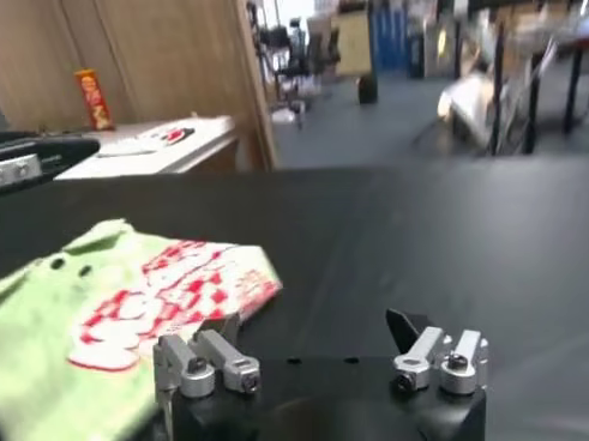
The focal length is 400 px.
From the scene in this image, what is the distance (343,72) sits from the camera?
7.082 meters

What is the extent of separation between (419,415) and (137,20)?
1.621 meters

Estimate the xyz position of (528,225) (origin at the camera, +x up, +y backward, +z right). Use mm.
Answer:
(-5, -389, 232)

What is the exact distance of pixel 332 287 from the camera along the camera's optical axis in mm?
357

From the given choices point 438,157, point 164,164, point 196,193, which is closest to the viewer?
point 196,193

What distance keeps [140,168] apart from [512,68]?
3.227 meters

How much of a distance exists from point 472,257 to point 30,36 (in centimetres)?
209.6

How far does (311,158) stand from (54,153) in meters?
3.194

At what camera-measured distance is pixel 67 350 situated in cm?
28.3

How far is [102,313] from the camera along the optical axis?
12.27 inches

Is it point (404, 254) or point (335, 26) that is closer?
point (404, 254)

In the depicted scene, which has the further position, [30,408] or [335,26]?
[335,26]

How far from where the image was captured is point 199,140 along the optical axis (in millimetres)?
1040

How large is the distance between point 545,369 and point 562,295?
81 millimetres

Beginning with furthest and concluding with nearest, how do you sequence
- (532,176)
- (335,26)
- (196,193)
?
(335,26) > (196,193) > (532,176)

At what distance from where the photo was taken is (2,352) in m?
0.283

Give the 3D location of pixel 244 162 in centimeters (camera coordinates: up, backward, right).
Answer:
(19.4, -132.3, -16.8)

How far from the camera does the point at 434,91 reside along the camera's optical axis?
4.941 m

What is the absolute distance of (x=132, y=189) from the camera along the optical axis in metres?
0.710

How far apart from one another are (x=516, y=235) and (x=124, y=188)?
636 mm

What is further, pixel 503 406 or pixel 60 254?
pixel 60 254

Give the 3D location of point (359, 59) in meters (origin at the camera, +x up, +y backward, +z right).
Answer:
(2.855, -7.018, 1.146)

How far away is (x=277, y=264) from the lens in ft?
1.342
